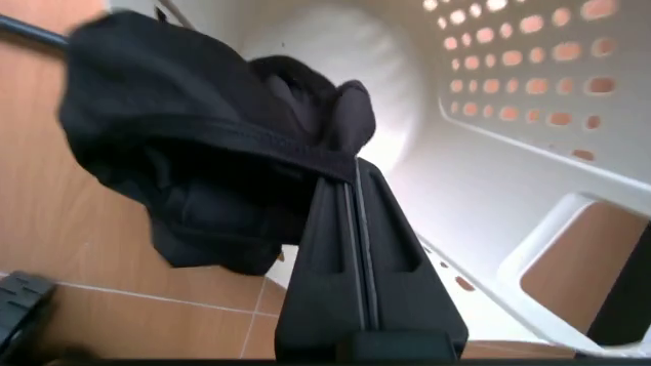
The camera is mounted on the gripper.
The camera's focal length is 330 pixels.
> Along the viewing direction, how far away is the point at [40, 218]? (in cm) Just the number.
49.6
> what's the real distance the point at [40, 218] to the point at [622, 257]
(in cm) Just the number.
117.0
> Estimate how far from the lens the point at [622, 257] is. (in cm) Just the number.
77.3
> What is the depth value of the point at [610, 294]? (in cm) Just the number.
77.7
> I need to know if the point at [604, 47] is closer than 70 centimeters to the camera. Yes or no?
yes
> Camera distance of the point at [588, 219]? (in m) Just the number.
0.742
